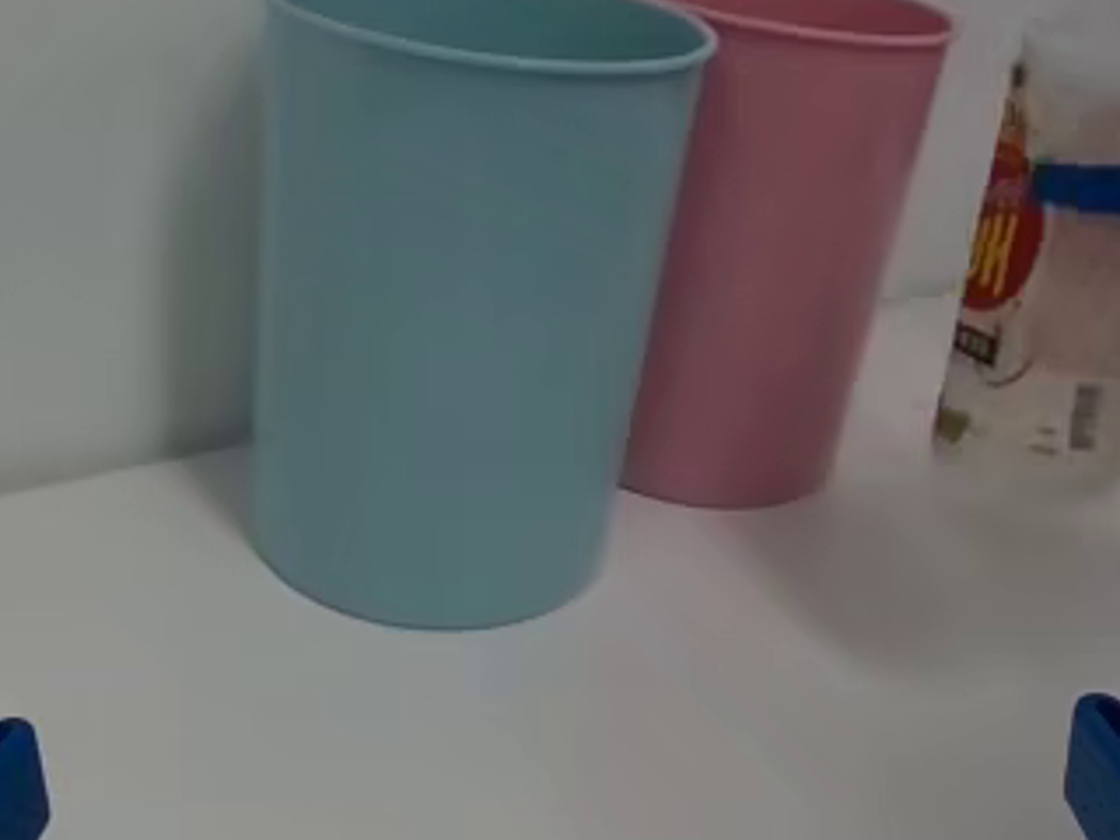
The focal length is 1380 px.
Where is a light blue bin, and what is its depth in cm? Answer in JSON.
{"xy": [467, 232], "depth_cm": 42.7}
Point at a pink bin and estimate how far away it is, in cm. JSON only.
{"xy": [810, 124], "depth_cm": 51.9}
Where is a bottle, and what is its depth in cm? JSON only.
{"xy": [1055, 341], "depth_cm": 55.0}
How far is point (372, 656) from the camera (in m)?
0.468
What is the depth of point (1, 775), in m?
0.138
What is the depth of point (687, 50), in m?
0.479
